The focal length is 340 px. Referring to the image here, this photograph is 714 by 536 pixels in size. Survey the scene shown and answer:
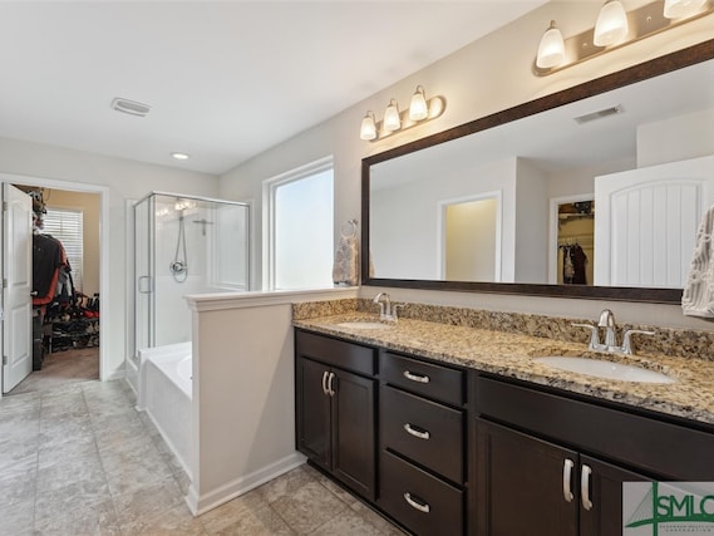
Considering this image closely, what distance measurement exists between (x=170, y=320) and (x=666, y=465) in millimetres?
3688

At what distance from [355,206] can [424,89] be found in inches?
34.1

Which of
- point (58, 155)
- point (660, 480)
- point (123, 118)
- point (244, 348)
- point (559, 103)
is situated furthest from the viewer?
point (58, 155)

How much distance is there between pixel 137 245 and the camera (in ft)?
11.7

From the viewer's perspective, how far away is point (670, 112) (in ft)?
4.22

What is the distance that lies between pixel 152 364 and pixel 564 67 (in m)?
3.21

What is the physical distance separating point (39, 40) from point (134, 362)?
2680 mm

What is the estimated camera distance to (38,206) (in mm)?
4115

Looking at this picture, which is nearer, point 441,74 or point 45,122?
point 441,74

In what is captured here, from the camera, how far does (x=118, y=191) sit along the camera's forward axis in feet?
11.7

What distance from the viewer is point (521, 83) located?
5.42 feet

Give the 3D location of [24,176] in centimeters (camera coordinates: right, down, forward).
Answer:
(-304, -83, 304)

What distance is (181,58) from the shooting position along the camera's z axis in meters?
1.88

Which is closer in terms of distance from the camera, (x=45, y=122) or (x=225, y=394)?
(x=225, y=394)

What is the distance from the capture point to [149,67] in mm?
1944

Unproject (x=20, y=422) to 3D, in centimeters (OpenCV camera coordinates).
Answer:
(-255, 117, 253)

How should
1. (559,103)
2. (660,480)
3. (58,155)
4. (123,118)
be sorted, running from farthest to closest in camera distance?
(58,155) > (123,118) > (559,103) > (660,480)

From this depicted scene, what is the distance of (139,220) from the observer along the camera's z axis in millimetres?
3555

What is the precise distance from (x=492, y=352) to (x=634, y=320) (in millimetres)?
576

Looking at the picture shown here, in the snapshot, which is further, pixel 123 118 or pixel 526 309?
pixel 123 118

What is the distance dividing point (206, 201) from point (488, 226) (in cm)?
290

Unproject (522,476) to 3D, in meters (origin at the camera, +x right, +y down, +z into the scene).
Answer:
(0.54, 0.68, 1.12)

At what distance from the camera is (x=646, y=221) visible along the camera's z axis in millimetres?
1322
